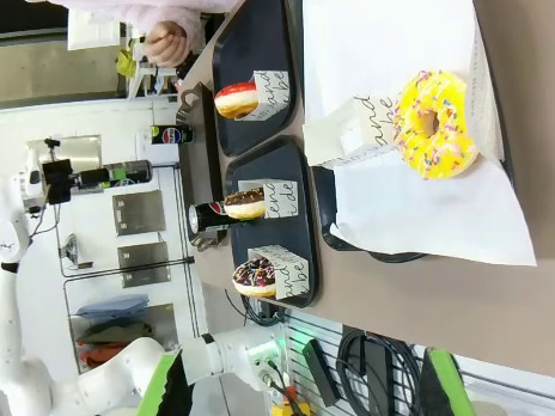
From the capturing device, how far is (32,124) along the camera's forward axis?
235.5 centimetres

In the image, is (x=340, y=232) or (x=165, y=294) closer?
(x=340, y=232)

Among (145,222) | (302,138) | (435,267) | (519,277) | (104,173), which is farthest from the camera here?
(145,222)

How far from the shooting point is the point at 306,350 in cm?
86.2

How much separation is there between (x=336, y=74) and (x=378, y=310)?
273mm

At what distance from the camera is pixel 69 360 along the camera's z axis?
2573 mm

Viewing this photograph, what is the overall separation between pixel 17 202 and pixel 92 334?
7.507ft

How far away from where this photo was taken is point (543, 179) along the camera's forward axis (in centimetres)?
28.8

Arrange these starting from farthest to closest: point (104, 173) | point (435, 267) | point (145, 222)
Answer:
point (145, 222) > point (104, 173) > point (435, 267)

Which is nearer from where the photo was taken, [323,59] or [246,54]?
[323,59]

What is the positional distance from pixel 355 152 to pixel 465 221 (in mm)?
136

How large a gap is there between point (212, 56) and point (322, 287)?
0.479 metres

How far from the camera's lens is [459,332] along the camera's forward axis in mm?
381

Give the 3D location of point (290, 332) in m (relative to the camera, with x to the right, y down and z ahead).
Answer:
(0.028, 0.282, 0.957)

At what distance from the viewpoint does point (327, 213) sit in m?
0.537

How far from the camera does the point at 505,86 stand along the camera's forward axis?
0.307 meters

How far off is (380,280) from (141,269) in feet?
8.479

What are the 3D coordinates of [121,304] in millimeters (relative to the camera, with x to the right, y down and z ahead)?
(-1065, 640, 2788)

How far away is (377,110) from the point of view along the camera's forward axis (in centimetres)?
39.7

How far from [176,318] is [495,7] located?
2.917 m

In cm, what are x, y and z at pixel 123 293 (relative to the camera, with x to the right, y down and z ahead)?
(-104.4, 56.5, 279.3)

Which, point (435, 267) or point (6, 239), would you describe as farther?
point (6, 239)

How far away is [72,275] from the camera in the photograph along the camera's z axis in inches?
104.40
